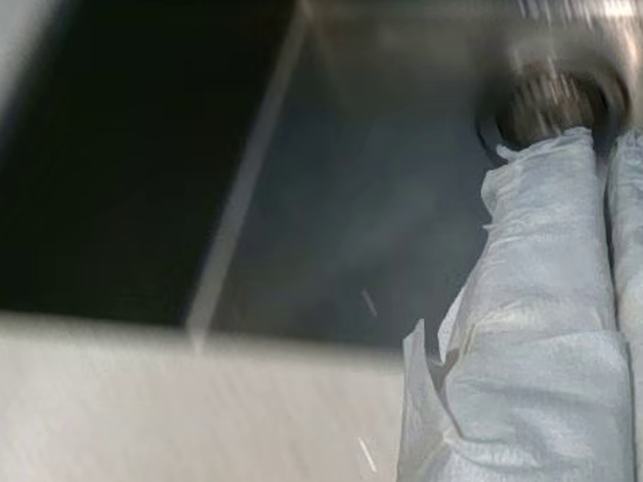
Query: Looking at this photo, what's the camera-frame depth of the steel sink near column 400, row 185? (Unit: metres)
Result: 0.668 metres
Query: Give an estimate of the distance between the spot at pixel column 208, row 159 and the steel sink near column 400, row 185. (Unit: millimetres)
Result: 143 millimetres
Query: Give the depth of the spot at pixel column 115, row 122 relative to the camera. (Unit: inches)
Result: 23.3 inches
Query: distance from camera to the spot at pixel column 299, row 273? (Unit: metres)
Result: 0.666 metres
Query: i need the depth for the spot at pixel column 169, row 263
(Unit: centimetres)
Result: 64.0 centimetres
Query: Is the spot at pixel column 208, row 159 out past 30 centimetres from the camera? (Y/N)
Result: Y
